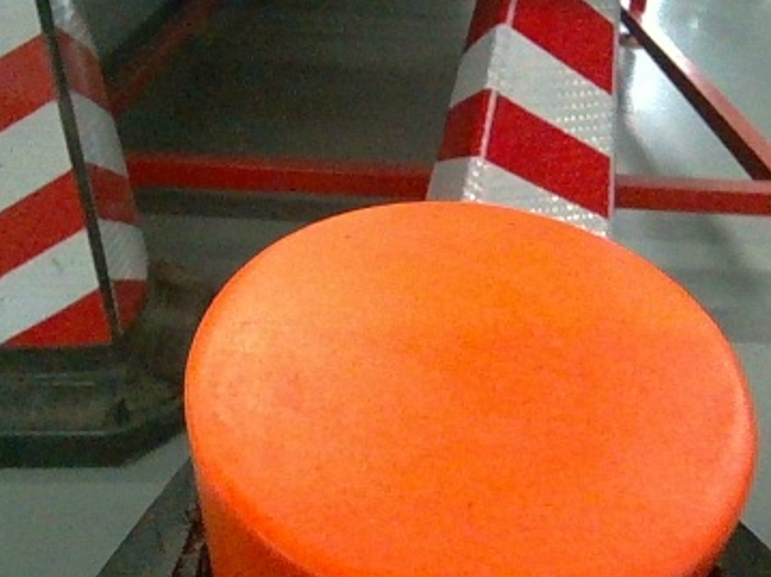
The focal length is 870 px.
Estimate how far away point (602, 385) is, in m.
0.07
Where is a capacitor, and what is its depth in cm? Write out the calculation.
Location: (473, 406)
Edges: (198, 496), (748, 496)
Span in pixels = 748 - 198 = 550 px
Actual span ~ 4.1 cm
Distance from the camera = focal length * actual span / span in pixels = 870 * 4.1 / 550 = 6.5 cm
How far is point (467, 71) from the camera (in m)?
0.91
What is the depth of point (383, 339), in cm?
6.8
